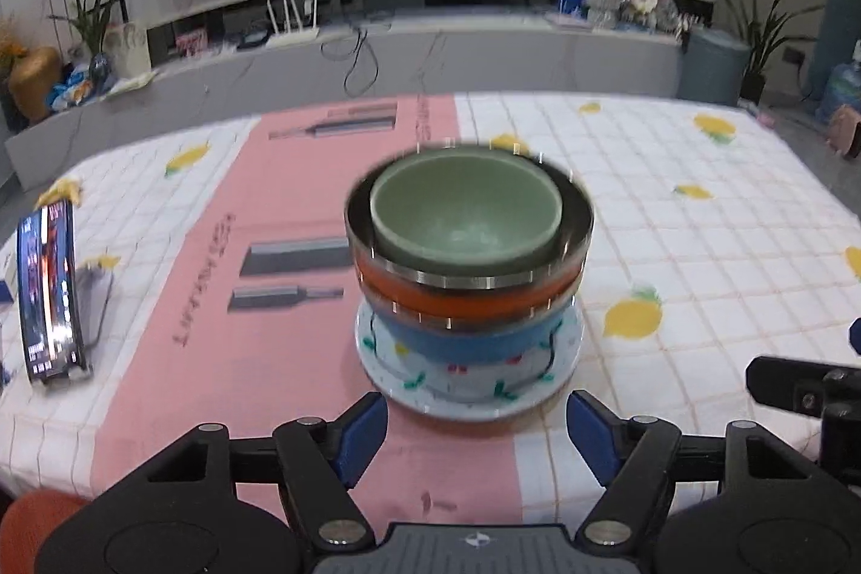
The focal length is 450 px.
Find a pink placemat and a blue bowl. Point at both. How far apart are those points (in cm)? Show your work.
Pink placemat: pixel (257, 370), depth ≈ 29.0 cm
Blue bowl: pixel (496, 346), depth ≈ 21.5 cm
Offset in the image plane ≈ 16.7 cm
Depth offset = 29.0 - 21.5 = 7.5 cm
Total distance = √(offset in the image plane² + depth offset²) = √(16.7² + 7.5²) = 18.3 cm
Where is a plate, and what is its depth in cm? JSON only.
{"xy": [452, 392], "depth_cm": 25.7}
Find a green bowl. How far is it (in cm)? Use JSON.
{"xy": [482, 211], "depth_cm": 25.8}
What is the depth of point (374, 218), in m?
0.211
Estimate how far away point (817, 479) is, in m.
0.061
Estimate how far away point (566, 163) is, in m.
0.492
